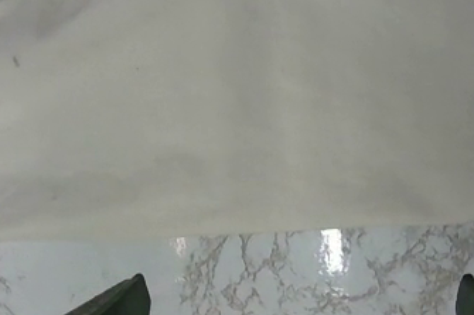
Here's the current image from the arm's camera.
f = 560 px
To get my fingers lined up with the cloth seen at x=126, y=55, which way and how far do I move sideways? 7.8 cm to the left
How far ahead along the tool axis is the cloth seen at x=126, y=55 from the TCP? 13.3 cm
